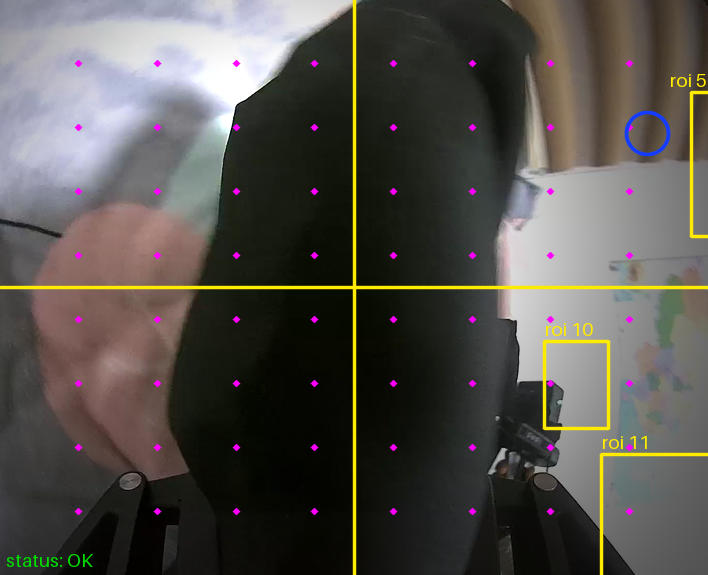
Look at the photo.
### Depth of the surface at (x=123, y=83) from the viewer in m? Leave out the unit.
0.126

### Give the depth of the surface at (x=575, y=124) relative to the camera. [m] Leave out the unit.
0.692

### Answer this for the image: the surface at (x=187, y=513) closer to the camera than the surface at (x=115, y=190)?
yes

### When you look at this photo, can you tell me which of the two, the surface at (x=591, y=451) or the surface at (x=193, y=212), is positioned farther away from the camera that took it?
surface at (x=591, y=451)

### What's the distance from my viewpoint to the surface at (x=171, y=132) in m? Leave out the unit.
0.163

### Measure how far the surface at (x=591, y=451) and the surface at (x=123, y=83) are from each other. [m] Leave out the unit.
1.340

